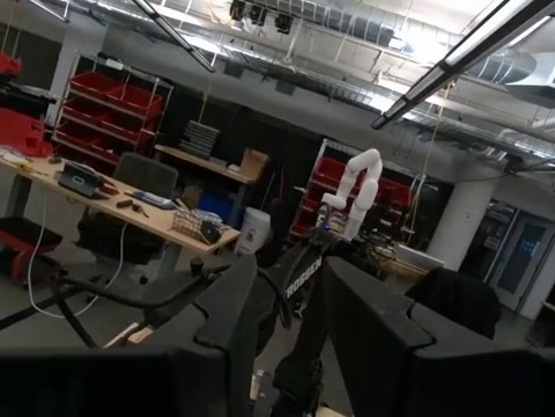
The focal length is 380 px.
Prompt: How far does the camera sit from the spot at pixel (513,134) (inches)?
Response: The spot at pixel (513,134) has a depth from the camera of 167.5 in.

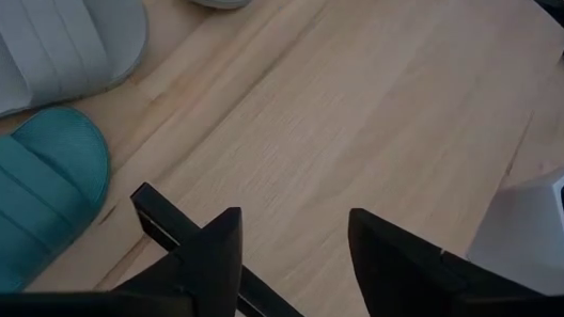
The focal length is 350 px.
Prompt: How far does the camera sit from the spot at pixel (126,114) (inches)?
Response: The spot at pixel (126,114) has a depth from the camera of 13.9 in.

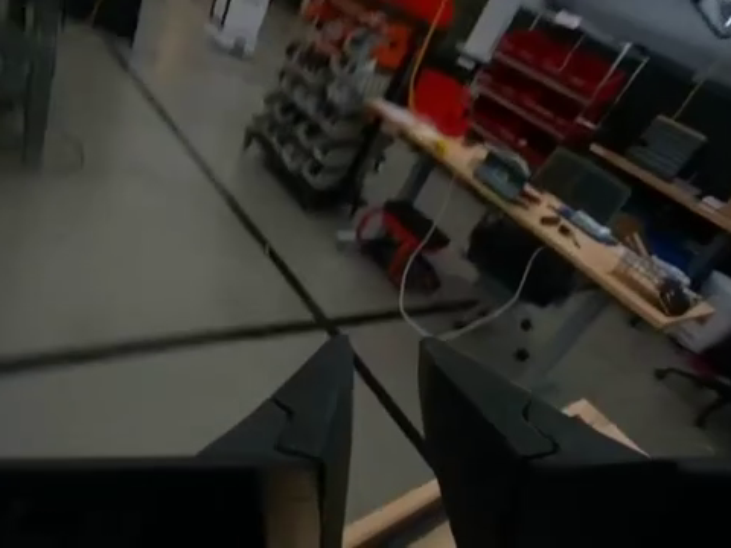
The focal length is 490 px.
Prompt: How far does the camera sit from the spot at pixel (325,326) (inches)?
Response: The spot at pixel (325,326) has a depth from the camera of 87.1 in.

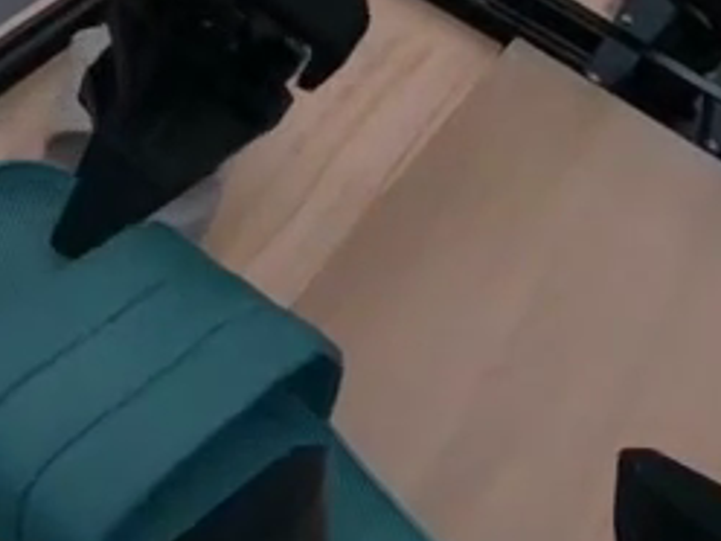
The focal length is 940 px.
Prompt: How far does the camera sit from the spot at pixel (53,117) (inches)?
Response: The spot at pixel (53,117) has a depth from the camera of 23.3 in.

